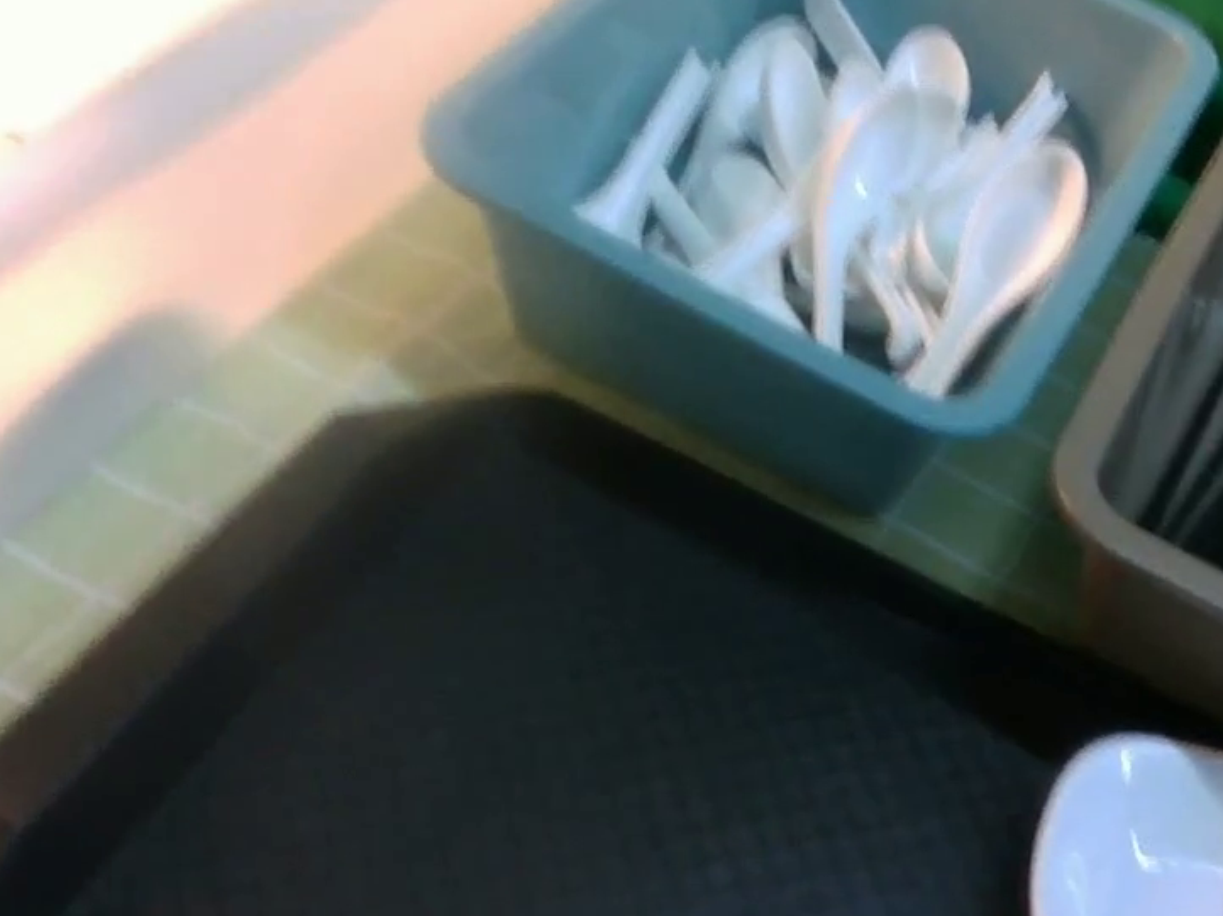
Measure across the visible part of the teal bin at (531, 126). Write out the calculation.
True span ≈ 22.9 cm
Edges: (542, 18), (1087, 303)
Apparent span = √((1087 - 542)² + (303 - 18)²) = 615 px
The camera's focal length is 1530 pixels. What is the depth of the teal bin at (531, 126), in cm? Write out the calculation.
Distance = focal length · true span / apparent span = 1530 · 22.9 / 615 = 57.0 cm
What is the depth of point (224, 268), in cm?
53.7
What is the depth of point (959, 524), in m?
0.579
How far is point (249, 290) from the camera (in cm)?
56.3
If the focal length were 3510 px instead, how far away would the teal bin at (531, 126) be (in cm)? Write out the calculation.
Distance = focal length · true span / apparent span = 3510 · 22.9 / 615 = 130.7 cm
